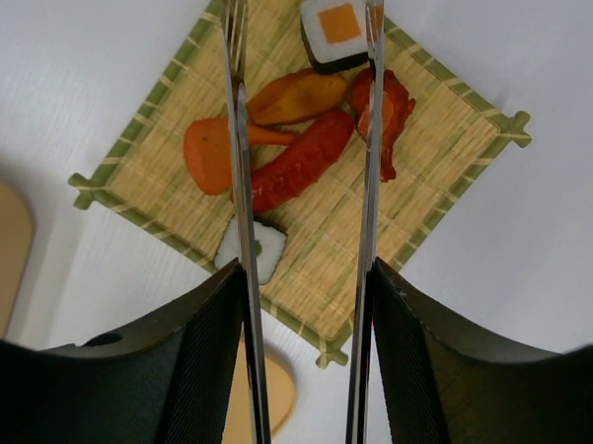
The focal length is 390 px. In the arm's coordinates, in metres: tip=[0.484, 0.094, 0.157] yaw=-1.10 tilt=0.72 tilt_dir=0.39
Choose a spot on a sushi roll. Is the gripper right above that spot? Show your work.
Sushi roll: at (332, 15)
Where the gripper would land: (296, 210)
Error right in the picture ≈ 0.020 m
Error up in the picture ≈ 0.121 m
Picture right, in the arm's axes = (cos(yaw), sin(yaw)) = (cos(-1.10), sin(-1.10)) = (0.454, -0.891)
Picture up, in the arm's axes = (-sin(yaw), cos(yaw)) = (0.891, 0.454)
Move = error right · picture right + error up · picture up = 0.020 · (0.454, -0.891) + 0.121 · (0.891, 0.454) = (0.117, 0.037) m
Goal = tip + move = (0.484, 0.094) + (0.117, 0.037) = (0.601, 0.131) m
Length of the move = √(0.117² + 0.037²) = 0.123 m
Lined up (within 0.02 m)? 0.123 ≥ 0.02, so no
